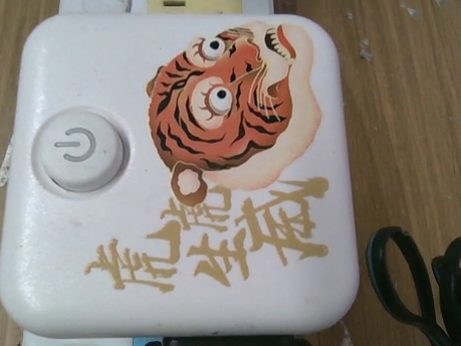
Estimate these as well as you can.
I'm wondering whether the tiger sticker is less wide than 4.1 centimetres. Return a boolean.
true
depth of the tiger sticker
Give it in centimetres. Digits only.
6.4
